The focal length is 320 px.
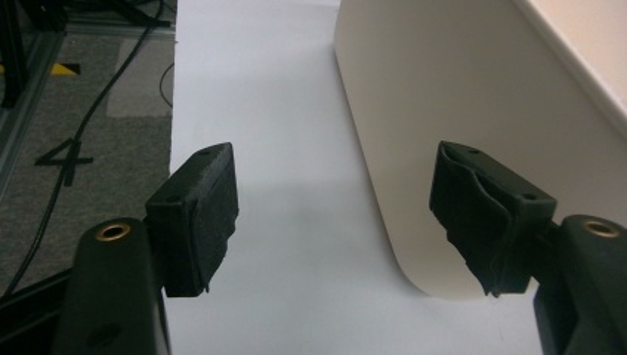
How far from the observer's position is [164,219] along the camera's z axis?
0.073m

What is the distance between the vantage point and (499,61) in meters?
0.120

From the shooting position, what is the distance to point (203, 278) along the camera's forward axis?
0.079 meters

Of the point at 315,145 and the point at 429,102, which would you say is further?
the point at 315,145

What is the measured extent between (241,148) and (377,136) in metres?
0.094

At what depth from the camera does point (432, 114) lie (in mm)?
160

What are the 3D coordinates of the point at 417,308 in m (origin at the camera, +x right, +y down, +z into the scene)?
(0.063, 0.079, 0.190)

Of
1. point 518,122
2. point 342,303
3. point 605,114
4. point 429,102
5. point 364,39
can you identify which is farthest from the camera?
point 364,39

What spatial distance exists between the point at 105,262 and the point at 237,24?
273 millimetres

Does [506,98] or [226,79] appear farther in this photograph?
[226,79]

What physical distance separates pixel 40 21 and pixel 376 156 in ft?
4.587

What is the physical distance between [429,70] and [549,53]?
6.2 centimetres

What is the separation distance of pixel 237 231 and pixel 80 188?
0.881 meters

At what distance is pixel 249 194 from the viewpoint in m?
0.208

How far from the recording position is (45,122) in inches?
36.97

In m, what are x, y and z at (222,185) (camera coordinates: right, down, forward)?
(-0.026, 0.003, 0.092)

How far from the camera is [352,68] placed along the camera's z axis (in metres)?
0.246

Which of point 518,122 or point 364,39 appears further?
point 364,39

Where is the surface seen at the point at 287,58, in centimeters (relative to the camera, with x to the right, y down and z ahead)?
(-2.1, -10.2, 27.6)

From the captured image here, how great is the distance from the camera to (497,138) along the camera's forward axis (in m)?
0.116

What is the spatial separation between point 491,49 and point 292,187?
0.447 ft

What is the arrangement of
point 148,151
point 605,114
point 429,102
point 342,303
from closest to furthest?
point 605,114, point 429,102, point 342,303, point 148,151

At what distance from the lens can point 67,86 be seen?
1.012 metres
